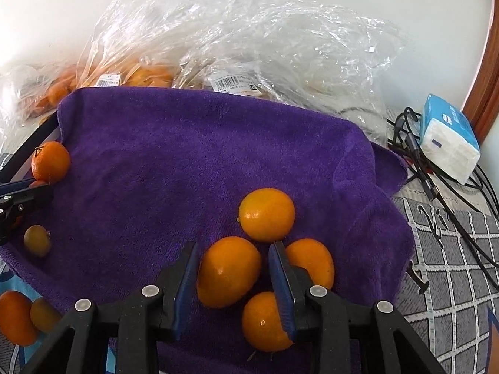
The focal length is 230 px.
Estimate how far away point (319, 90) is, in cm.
24.8
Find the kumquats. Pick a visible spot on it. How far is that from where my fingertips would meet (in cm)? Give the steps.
Where the fingertips would meet: at (235, 252), depth ≈ 12.9 cm
Kumquats: at (266, 213), depth ≈ 12.8 cm
Ahead = object depth - fingertip depth = 12.8 - 12.9 = -0.1 cm
Right of the fingertips ≈ 1.7 cm
Down from the fingertips ≈ -2.3 cm
Straight-line distance = √(ahead² + right² + down²) = √((-0.1)² + 1.7² + (-2.3)²) = 2.9 cm
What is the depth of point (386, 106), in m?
0.302
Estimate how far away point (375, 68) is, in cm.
21.1
